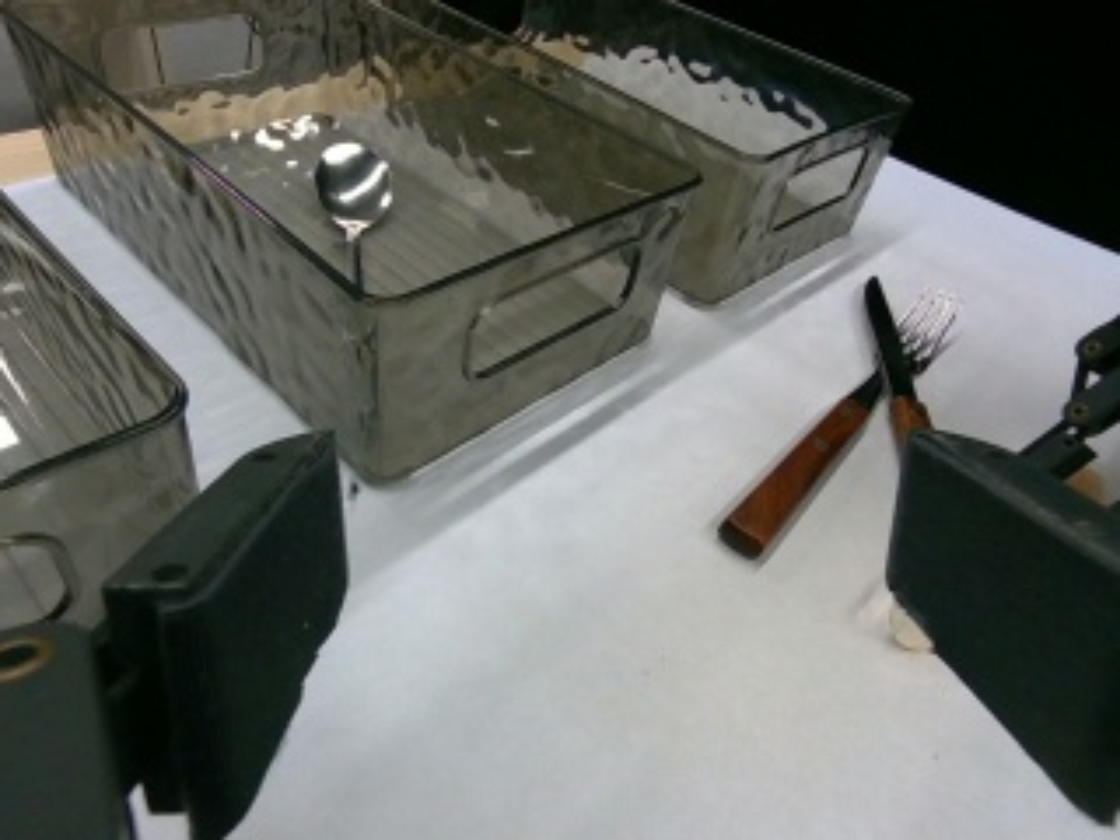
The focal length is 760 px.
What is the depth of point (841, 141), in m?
0.354
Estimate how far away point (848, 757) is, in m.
0.208
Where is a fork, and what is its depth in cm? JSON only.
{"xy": [754, 526], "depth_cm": 25.2}
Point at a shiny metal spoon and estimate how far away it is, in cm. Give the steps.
Position in the image: (351, 176)
Opposite edges: (353, 141), (353, 257)
Size in the image = 257 - 141 = 116 px
Physical size ≈ 5.6 cm
Depth = focal length · physical size / size in the image = 760 · 5.6 / 116 = 36.7 cm
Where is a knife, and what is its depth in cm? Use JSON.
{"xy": [911, 407], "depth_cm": 31.1}
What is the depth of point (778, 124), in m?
0.449
